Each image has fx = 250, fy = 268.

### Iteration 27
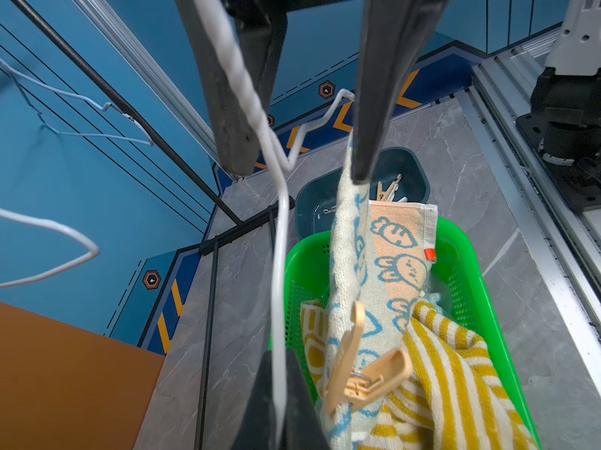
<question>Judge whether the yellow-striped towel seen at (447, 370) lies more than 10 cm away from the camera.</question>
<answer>yes</answer>
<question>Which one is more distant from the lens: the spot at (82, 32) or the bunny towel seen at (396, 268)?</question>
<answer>My answer is the spot at (82, 32).</answer>
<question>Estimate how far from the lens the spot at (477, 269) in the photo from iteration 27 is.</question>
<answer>The depth is 29.6 cm.</answer>

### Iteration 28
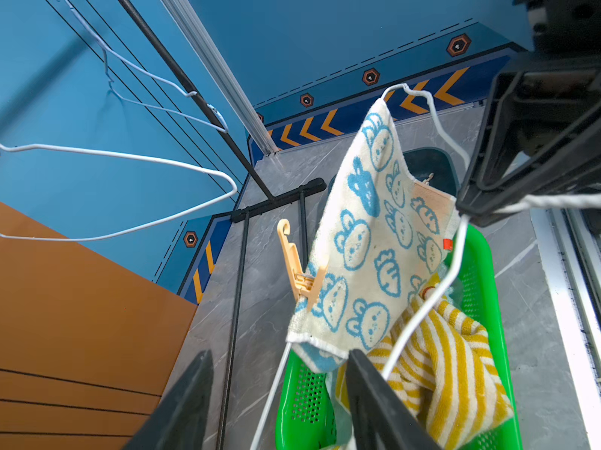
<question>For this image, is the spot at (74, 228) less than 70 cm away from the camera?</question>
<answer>yes</answer>
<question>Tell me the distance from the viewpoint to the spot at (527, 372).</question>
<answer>Its depth is about 36.1 cm.</answer>

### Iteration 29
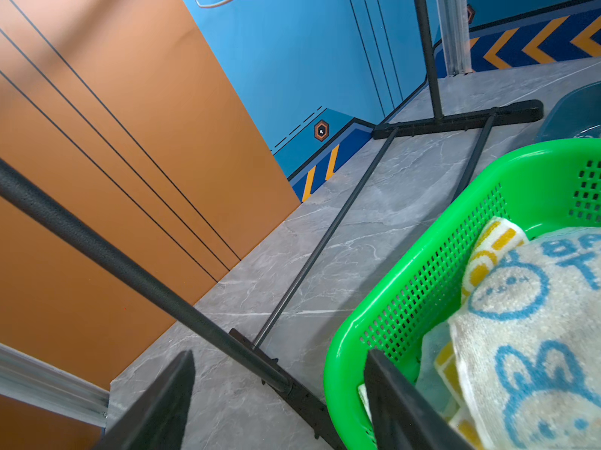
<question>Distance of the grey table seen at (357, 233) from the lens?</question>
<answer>Somewhere near 49.1 cm.</answer>
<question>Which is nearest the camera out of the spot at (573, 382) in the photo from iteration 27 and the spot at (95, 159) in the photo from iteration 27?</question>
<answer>The spot at (573, 382) in the photo from iteration 27 sits closer.</answer>
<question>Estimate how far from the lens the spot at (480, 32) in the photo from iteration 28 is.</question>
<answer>58.4 cm or so.</answer>
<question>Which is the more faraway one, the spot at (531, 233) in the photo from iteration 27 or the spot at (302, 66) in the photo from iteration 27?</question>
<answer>The spot at (302, 66) in the photo from iteration 27 is the more distant one.</answer>
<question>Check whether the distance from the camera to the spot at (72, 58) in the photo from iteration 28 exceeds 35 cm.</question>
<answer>yes</answer>
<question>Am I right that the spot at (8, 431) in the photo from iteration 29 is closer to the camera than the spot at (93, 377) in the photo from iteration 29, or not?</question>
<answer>yes</answer>
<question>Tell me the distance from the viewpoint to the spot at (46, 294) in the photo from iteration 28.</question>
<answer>The depth is 40.2 cm.</answer>
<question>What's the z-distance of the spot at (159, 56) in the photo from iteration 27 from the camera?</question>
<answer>That's 66.1 cm.</answer>
